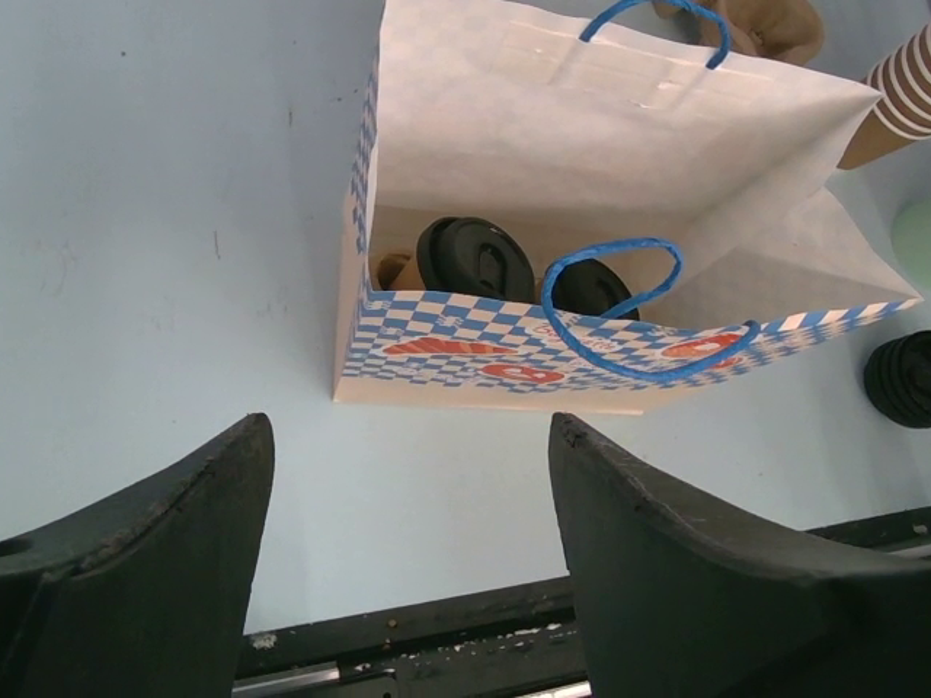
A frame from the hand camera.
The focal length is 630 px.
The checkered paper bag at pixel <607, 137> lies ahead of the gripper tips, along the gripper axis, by 28.3 centimetres.
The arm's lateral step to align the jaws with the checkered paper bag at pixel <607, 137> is 12.7 centimetres to the right.
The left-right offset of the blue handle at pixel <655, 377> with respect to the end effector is 14.5 centimetres to the right.
